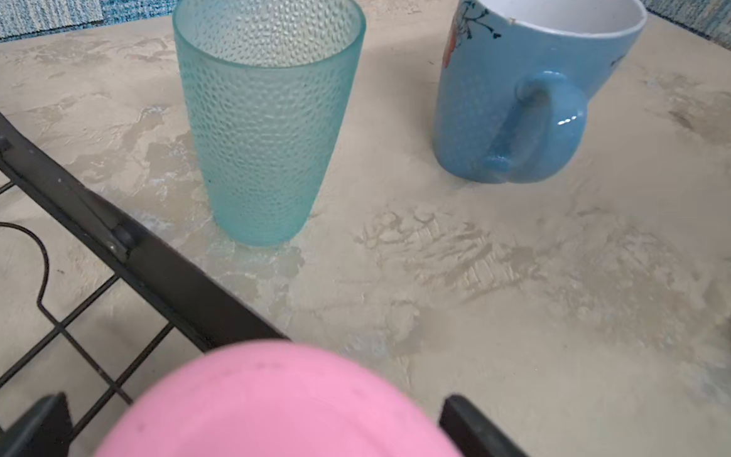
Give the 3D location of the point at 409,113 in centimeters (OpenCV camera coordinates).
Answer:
(2.8, -7.8, 31.5)

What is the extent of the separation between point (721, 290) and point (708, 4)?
37.7cm

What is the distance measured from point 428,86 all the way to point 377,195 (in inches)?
4.85

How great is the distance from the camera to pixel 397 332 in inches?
8.37

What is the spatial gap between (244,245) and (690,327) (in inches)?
8.62

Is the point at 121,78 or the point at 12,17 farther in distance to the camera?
the point at 12,17

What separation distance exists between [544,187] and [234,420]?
274 mm

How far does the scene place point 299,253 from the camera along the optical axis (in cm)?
22.4

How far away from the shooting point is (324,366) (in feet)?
0.214

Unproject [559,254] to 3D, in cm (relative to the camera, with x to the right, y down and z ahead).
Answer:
(9.9, 1.1, 26.5)

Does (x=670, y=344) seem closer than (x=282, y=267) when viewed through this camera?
No

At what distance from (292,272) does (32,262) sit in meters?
0.129

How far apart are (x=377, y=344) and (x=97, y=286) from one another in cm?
13.3

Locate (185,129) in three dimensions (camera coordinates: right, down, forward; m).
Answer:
(-0.120, -0.062, 0.259)

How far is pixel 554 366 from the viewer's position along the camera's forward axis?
0.224m

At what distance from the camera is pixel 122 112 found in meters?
0.256

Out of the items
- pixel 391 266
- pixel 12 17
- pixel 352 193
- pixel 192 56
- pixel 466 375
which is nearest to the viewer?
pixel 192 56

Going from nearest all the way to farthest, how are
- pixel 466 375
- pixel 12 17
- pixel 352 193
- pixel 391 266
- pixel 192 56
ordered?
pixel 192 56 → pixel 466 375 → pixel 391 266 → pixel 352 193 → pixel 12 17

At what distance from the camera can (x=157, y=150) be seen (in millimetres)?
242

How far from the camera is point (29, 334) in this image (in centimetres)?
15.8

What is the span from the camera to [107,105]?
25.6cm

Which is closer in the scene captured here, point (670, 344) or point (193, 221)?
point (193, 221)

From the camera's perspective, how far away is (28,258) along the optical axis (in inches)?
6.95
